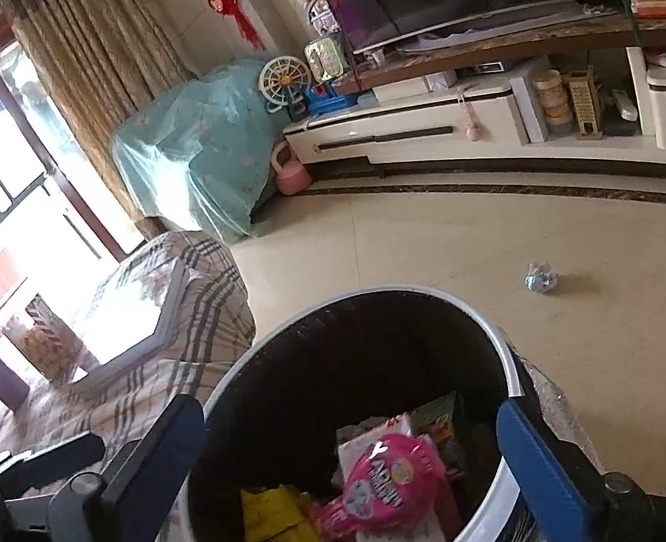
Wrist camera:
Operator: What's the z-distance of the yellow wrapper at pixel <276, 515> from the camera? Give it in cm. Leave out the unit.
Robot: 20.8
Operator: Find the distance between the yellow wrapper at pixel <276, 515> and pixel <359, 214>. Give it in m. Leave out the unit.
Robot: 1.403
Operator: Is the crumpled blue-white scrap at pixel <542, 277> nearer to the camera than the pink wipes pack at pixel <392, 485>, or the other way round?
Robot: pink wipes pack
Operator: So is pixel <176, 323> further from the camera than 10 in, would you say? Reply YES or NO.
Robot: YES.
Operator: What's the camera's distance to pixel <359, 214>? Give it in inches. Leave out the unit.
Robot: 61.3
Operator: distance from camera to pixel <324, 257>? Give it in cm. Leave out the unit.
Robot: 144.0
